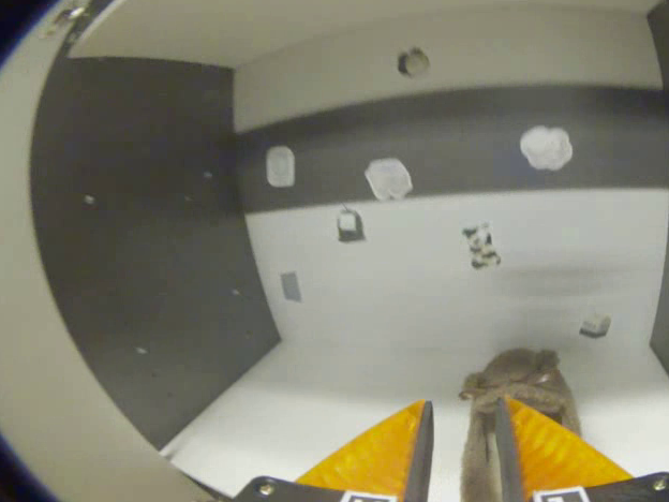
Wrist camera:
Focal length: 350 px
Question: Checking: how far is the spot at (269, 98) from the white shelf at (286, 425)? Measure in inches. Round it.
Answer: About 16 in

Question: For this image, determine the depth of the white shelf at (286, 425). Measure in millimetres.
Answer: About 305 mm

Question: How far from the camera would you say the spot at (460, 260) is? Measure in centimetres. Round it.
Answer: About 33 cm

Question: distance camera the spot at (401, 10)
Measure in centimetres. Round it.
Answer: About 27 cm

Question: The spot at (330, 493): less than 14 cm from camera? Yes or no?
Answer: Yes

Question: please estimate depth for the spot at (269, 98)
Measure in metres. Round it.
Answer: About 0.37 m

